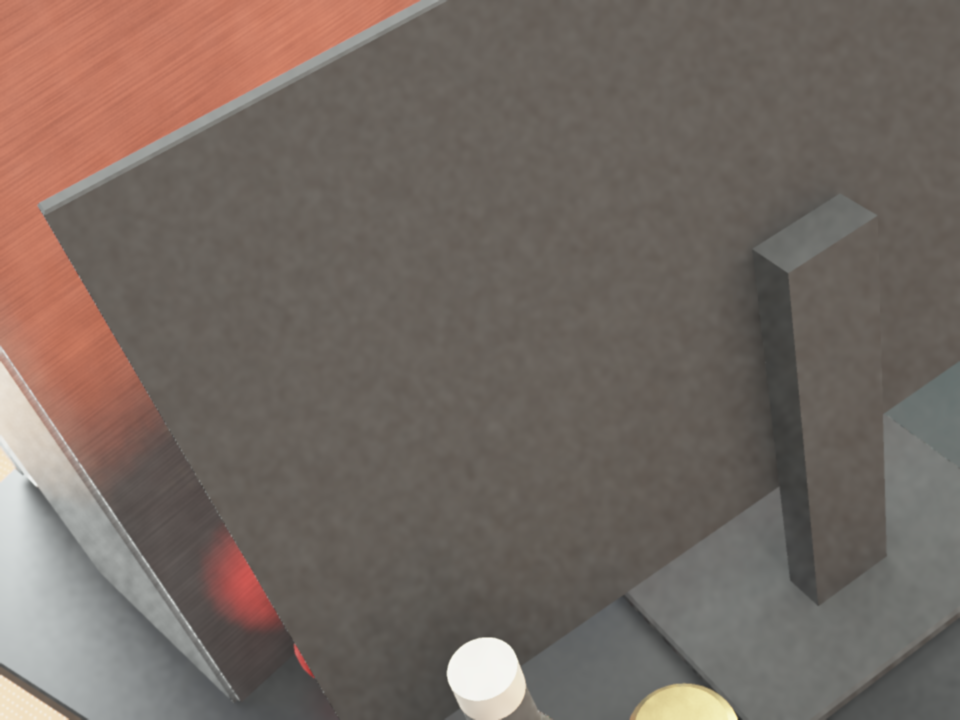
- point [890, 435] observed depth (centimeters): 86.8
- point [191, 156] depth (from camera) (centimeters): 44.3
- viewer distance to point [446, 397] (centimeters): 56.8
